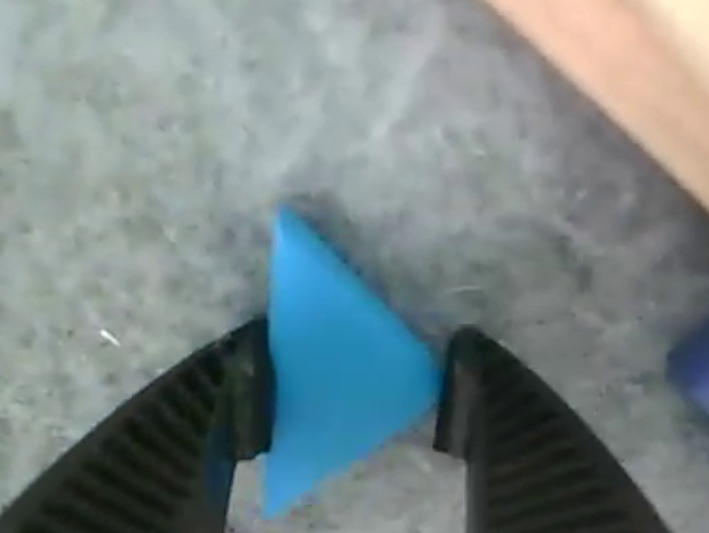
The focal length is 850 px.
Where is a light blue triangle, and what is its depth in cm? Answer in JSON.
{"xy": [333, 370], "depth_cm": 11.6}
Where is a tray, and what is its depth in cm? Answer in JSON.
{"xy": [625, 49], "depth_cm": 9.9}
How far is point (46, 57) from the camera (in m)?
0.106
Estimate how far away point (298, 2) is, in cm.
10.3
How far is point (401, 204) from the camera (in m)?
0.114
